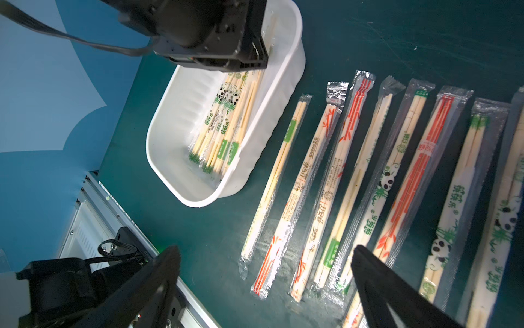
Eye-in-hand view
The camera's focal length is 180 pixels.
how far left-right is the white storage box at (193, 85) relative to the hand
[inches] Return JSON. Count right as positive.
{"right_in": -4.3}
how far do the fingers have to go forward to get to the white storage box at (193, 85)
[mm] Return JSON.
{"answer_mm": 245}
